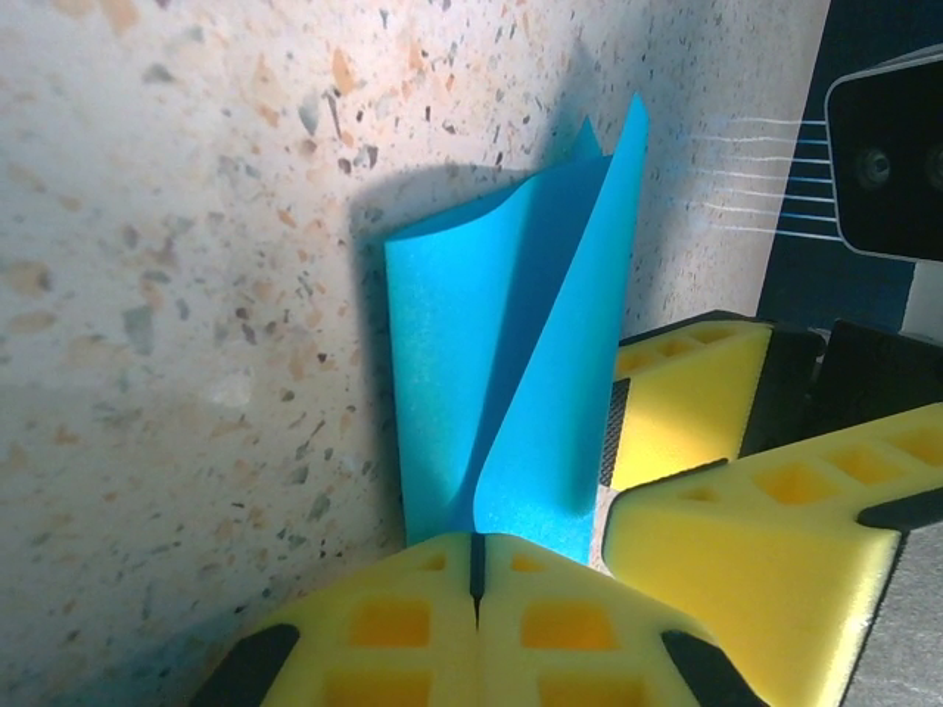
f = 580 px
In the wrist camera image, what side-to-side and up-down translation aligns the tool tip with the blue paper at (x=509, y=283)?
0.004 metres right and 0.041 metres up, then it's aligned.

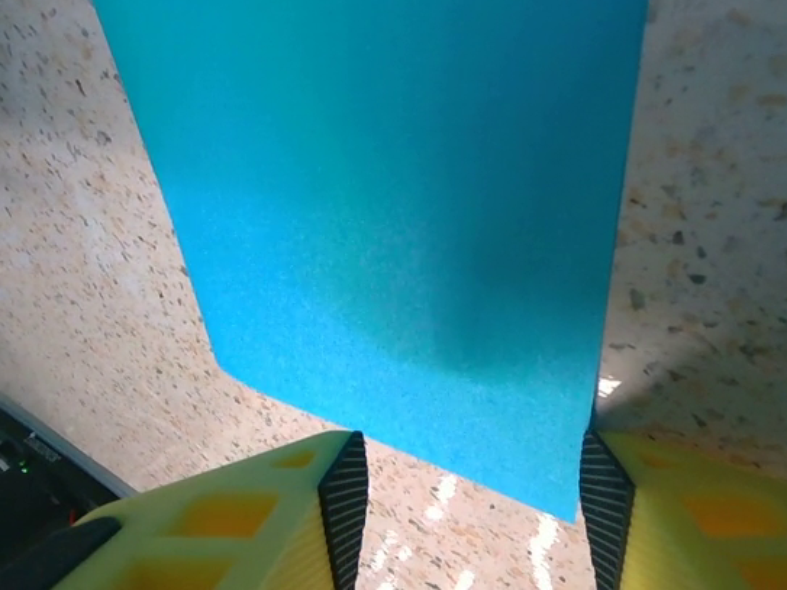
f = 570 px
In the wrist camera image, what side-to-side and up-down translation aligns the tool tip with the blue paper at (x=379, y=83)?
0.014 metres left and 0.057 metres up, then it's aligned.

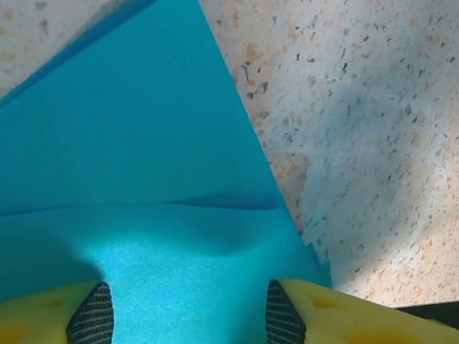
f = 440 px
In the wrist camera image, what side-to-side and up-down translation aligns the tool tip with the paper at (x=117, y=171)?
0.013 metres left and 0.029 metres up, then it's aligned.

